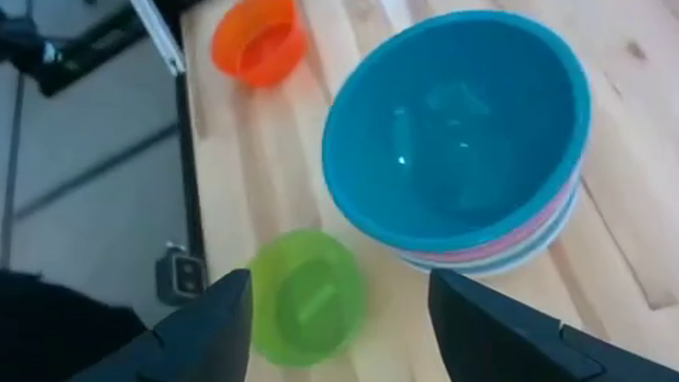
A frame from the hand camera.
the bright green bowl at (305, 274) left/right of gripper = left
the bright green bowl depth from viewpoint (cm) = 44
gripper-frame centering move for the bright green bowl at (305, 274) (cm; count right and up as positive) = [-1, -16]
